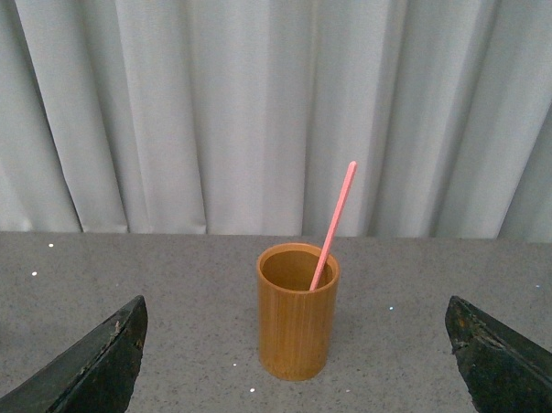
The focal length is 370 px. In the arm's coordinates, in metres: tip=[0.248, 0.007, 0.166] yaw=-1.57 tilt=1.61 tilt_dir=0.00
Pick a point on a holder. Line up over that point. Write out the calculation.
Holder: at (297, 312)
Spot straight below the gripper: below the picture
Error right in the picture ~ 0.022 m
Error up in the picture ~ 0.188 m
Picture right, in the arm's axes = (cos(yaw), sin(yaw)) = (cos(-1.57), sin(-1.57)) = (0.001, -1.000)
Picture up, in the arm's axes = (-sin(yaw), cos(yaw)) = (1.000, 0.001)
Move = error right * picture right + error up * picture up = 0.022 * (0.001, -1.000) + 0.188 * (1.000, 0.001) = (0.188, -0.022) m
Target = tip + move = (0.248, 0.007) + (0.188, -0.022) = (0.436, -0.015) m
Distance to move = sqrt(0.188**2 + (-0.022)**2) = 0.189 m
Already lined up (within 0.02 m)? 0.189 >= 0.02, so no
